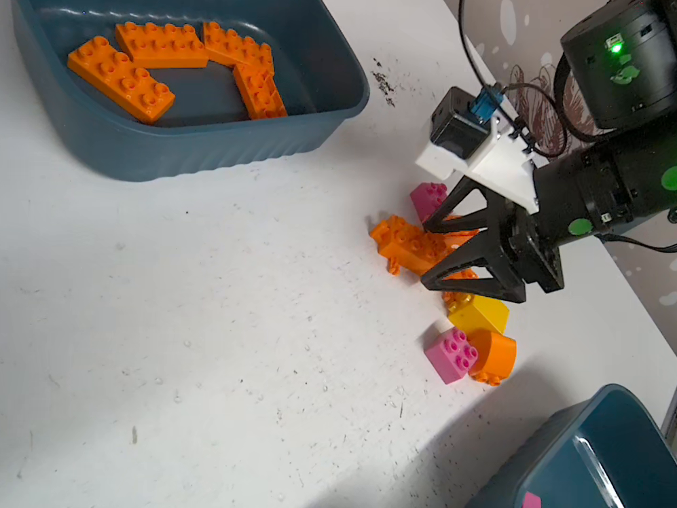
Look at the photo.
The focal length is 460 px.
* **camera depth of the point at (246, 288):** 12 in.
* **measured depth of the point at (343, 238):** 15 in.
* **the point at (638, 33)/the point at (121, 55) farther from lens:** The point at (121, 55).
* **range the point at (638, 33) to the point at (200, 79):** 12 in.
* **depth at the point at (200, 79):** 15 in.
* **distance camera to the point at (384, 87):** 21 in.
